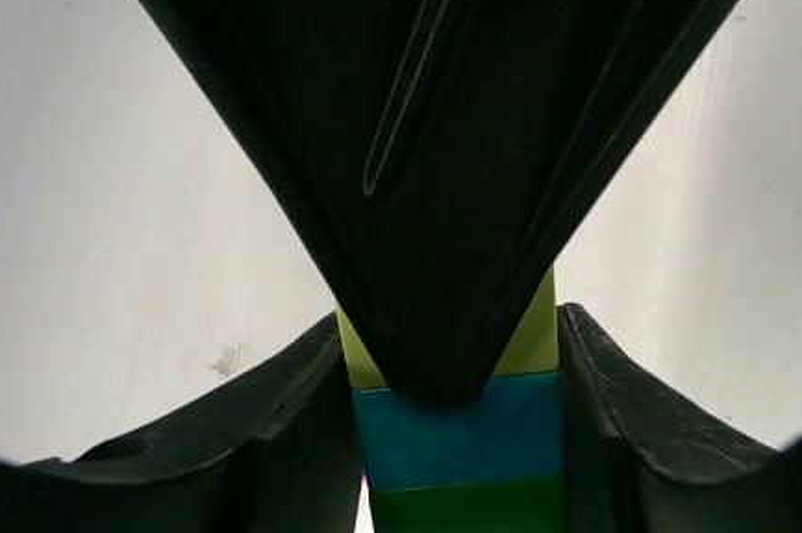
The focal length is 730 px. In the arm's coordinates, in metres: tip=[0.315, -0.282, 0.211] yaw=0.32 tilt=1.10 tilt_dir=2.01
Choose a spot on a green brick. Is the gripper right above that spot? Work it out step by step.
Green brick: pixel (480, 528)
Going straight down, the gripper lands at: (460, 317)
Gap right in the picture ≈ 0.009 m
Gap up in the picture ≈ -0.037 m
Picture right, in the arm's axes = (cos(yaw), sin(yaw)) = (cos(0.32), sin(0.32)) = (0.949, 0.315)
Picture up, in the arm's axes = (-sin(yaw), cos(yaw)) = (-0.315, 0.949)
Move = gap right · picture right + gap up · picture up = 0.009 · (0.949, 0.315) + (-0.037) · (-0.315, 0.949) = (0.020, -0.032) m
New position = tip + move = (0.315, -0.282) + (0.020, -0.032) = (0.335, -0.314) m
Length of the move = √(0.020² + (-0.032)²) = 0.038 m
Lined up (within 0.02 m)? 0.038 ≥ 0.02, so no
